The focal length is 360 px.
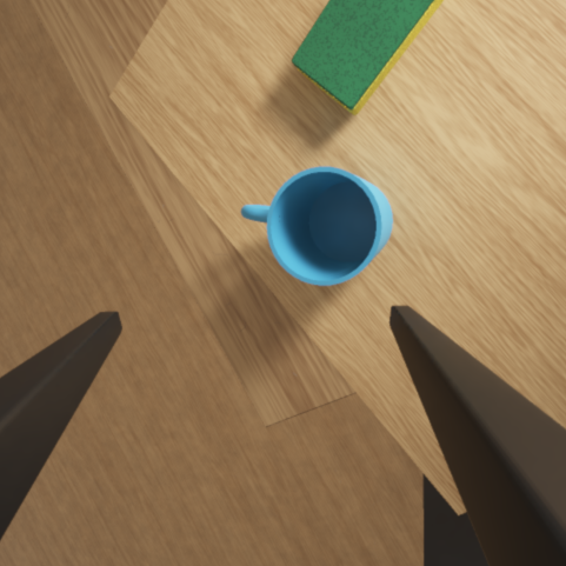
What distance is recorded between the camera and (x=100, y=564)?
6.010 ft

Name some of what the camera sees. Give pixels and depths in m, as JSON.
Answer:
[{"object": "sponge", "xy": [370, 24], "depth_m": 0.251}, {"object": "mug", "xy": [325, 225], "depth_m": 0.312}]

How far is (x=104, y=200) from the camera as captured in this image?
4.538 ft

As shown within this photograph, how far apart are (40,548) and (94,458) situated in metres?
0.850

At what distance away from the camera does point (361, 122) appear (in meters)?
0.289

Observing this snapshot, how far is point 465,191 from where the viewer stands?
27.3cm

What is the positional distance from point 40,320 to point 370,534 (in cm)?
162.8

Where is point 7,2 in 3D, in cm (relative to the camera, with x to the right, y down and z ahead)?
(-108.2, -110.1, 136.8)

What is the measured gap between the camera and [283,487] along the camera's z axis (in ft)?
4.393

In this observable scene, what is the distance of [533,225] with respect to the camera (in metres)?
0.262

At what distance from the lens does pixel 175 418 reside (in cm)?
146.4

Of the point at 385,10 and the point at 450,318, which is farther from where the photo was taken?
the point at 450,318

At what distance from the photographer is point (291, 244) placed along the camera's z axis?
0.875ft

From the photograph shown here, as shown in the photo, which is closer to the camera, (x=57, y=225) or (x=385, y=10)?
(x=385, y=10)

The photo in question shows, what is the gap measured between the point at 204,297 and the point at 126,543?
193.6 centimetres

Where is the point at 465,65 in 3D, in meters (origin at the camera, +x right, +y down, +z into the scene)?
(0.133, -0.159, 0.257)

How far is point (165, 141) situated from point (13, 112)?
1.601 metres
